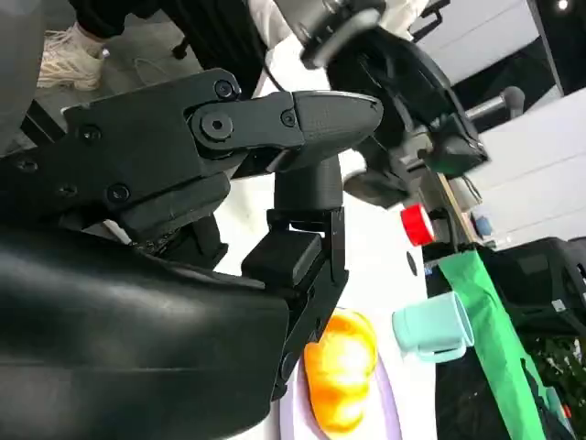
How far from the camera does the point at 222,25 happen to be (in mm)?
730

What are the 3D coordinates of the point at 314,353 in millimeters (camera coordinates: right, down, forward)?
(18, 109, 301)

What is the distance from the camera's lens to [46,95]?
892 millimetres

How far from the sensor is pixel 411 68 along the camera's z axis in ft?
0.696

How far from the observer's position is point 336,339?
312 millimetres

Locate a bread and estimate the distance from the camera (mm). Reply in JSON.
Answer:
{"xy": [342, 367], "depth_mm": 304}

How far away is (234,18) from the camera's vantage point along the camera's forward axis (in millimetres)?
722

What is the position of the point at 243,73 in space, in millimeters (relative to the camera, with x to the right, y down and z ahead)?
(-108, -323, 771)

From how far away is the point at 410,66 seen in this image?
212 millimetres

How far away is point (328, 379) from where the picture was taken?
29.3 centimetres

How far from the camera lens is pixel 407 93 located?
0.715 ft
